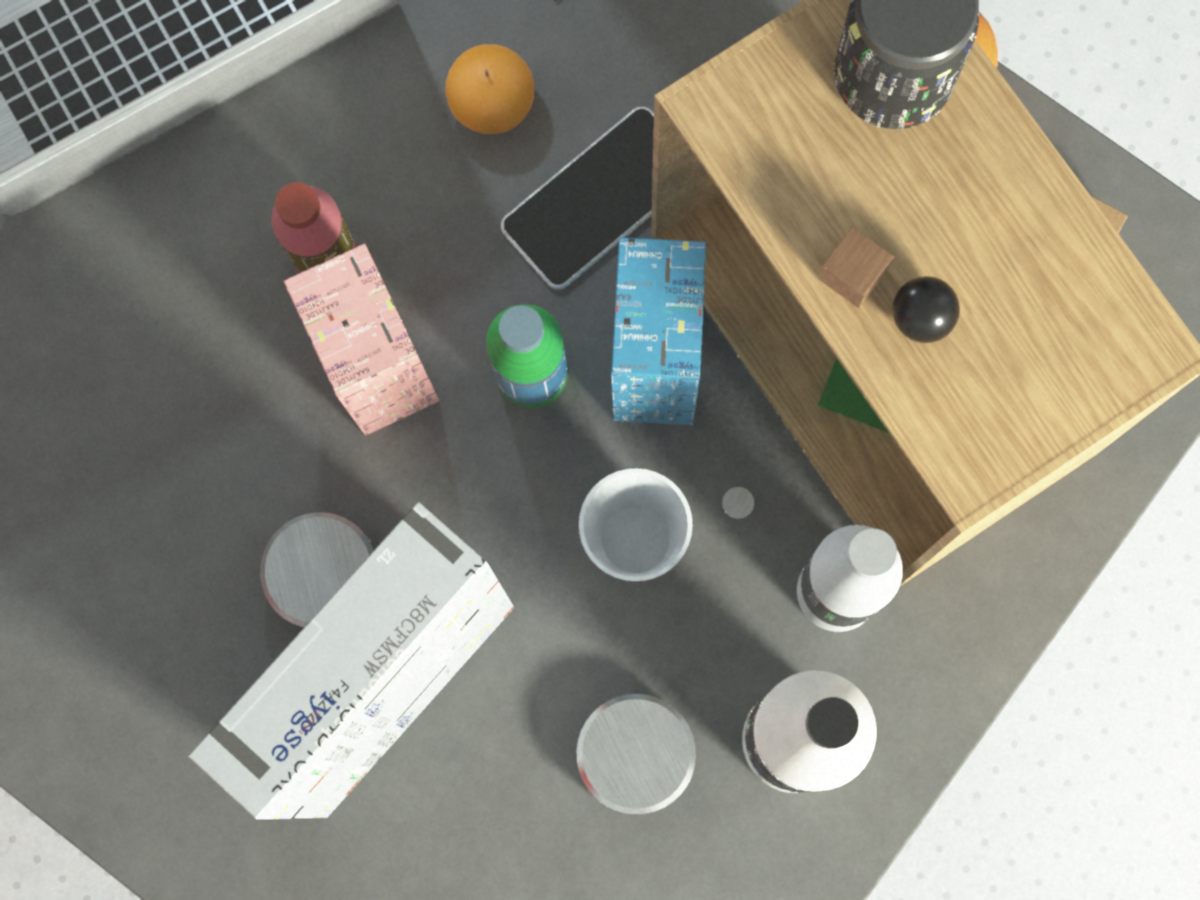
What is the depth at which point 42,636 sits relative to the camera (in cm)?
152.3

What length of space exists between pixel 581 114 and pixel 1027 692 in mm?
1016

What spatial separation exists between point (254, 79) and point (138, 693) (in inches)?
18.46

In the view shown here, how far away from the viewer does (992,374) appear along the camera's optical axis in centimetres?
123.4

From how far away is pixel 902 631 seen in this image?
151.2cm

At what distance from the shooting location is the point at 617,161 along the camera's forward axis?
1569mm

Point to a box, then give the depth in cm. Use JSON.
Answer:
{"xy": [658, 330], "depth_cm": 137.9}

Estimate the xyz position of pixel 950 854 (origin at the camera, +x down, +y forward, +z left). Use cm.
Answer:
(44.6, 227.1, -38.6)

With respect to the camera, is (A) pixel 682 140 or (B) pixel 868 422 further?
(B) pixel 868 422

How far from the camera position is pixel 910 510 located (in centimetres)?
152.2

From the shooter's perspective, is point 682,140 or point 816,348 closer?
point 682,140

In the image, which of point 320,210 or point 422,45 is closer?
point 320,210

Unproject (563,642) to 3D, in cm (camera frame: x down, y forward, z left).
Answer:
(14.2, 151.5, 2.7)

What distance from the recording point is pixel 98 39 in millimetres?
1588

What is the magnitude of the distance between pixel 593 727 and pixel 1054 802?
97.4 cm

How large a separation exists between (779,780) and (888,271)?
0.345 m

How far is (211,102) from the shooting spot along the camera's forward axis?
1.557 metres

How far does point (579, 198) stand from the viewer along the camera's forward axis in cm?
156.5
